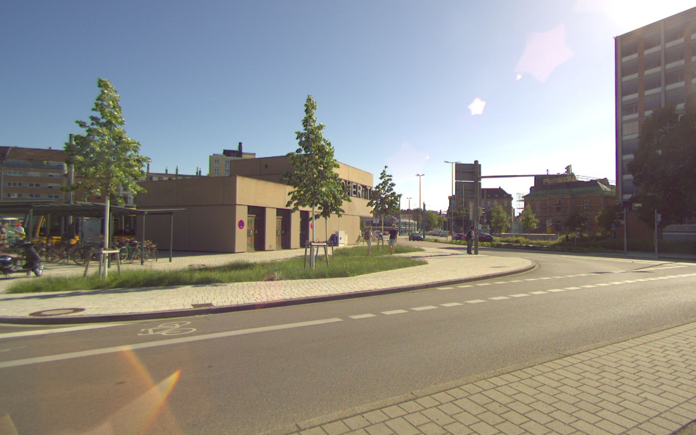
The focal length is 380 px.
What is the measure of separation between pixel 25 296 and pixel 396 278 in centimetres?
861

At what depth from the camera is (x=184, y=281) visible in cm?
1095

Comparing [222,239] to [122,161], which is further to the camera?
[222,239]

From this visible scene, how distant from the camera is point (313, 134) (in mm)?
13490

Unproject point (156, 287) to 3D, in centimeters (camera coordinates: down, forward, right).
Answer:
(171, 987, -488)

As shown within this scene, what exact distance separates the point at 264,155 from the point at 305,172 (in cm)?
2164

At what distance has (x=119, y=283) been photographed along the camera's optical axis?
10.6 meters

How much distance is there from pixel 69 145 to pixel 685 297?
51.7 ft

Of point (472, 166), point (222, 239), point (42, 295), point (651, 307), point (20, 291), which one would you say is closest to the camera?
point (651, 307)

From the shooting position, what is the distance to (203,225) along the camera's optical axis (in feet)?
80.0

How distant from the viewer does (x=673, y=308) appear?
657 cm

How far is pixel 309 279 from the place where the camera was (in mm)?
10754

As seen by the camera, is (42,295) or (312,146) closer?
(42,295)

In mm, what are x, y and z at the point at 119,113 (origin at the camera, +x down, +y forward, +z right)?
(-3059, 11897, -7001)

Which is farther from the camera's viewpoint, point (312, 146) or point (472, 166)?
point (472, 166)

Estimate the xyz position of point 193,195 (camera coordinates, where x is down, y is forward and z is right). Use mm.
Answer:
(-1332, 24791, -9878)

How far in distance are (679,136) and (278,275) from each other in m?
49.0

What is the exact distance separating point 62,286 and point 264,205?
1596 cm

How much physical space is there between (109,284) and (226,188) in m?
13.5

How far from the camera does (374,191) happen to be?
2609cm

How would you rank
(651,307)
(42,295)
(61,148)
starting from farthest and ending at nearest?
(61,148) > (42,295) > (651,307)

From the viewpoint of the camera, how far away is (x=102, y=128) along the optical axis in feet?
36.2

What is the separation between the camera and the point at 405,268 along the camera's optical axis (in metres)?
13.5
